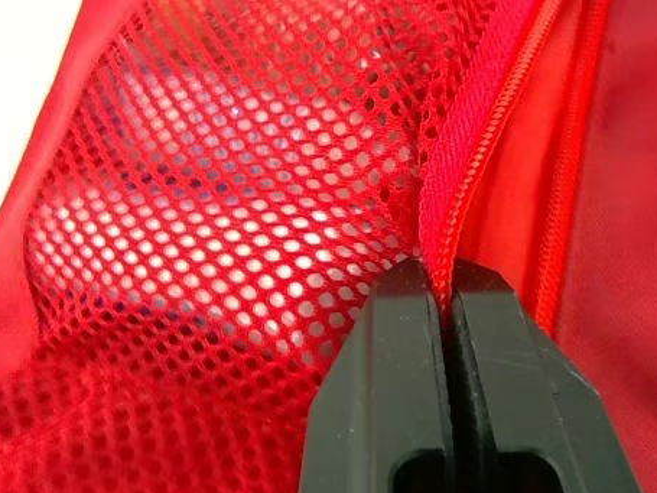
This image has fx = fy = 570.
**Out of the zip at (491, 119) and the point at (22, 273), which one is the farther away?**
I'd go with the point at (22, 273).

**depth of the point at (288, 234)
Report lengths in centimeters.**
Roughly 10.1 cm from the viewpoint.

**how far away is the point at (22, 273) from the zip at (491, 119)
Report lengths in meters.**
~0.097 m

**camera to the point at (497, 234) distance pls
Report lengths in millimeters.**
Roughly 105 mm from the viewpoint.

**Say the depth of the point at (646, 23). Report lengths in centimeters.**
I'd estimate 12.2 cm.

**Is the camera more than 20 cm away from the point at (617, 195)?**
No

